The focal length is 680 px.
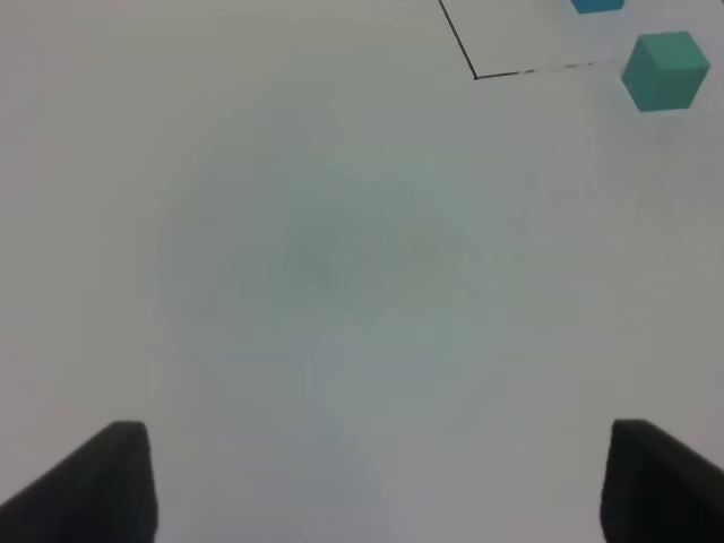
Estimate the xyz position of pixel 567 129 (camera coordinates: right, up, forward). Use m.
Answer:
(0.149, 0.109, 0.515)

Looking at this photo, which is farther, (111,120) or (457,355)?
(111,120)

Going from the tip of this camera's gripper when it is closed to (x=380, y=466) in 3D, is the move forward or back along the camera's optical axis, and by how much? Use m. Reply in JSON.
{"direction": "forward", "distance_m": 0.231}

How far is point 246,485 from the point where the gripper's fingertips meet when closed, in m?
0.242

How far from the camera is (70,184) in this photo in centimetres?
45.1

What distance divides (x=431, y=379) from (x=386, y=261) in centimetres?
8.5

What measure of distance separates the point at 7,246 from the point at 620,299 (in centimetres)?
37.6

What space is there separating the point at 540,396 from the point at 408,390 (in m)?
0.074

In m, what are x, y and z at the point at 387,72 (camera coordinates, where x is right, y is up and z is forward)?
(0.015, 0.159, 0.540)

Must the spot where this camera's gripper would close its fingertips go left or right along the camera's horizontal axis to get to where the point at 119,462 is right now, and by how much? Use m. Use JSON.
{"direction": "left", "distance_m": 0.039}

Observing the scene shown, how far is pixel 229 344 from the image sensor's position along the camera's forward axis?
0.390m

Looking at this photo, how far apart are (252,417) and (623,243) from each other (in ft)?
0.868

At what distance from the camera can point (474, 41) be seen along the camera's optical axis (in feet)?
1.873

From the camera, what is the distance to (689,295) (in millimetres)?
433

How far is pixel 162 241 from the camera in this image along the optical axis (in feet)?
1.410

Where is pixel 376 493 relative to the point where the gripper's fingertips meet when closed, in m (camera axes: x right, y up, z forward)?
(0.001, -0.080, 0.223)

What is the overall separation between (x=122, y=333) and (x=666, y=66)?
0.416m

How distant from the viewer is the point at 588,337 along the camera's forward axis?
1.345 ft

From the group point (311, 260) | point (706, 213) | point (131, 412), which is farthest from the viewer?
point (706, 213)

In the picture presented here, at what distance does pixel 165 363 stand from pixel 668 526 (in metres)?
0.330

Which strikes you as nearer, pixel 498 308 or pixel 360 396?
pixel 360 396

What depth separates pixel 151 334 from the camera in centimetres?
39.1

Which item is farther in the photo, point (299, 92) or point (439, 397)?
point (299, 92)

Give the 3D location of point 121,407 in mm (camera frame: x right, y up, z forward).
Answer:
(-130, -69, 364)

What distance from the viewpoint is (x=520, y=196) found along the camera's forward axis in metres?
0.474

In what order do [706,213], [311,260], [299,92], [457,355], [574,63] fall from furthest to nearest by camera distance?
[574,63] > [299,92] > [706,213] > [311,260] > [457,355]

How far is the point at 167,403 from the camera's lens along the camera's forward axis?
367 millimetres
